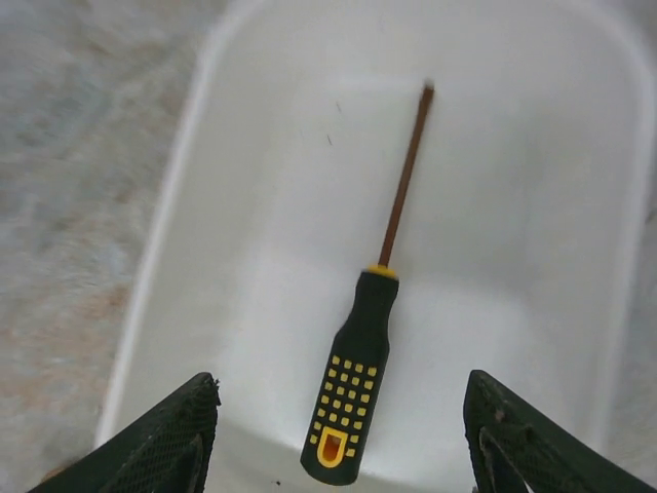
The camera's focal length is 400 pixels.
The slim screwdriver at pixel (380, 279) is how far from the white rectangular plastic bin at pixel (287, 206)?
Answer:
Straight line: 6.6 centimeters.
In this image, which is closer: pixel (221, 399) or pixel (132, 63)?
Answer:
Should be pixel (221, 399).
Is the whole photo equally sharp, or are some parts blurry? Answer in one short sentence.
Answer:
The middle is fairly sharp, but the surface in the background is blurry.
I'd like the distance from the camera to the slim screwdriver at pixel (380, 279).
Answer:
Estimated at 17.9 centimeters.
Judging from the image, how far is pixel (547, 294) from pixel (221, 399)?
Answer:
Roughly 16.7 centimeters.
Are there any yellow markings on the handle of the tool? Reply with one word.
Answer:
Yes
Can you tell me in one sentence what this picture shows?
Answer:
A screwdriver with a black and yellow handle and a brownish shaft lies in a white plastic bin, with two black gripper fingers at the bottom of the view.
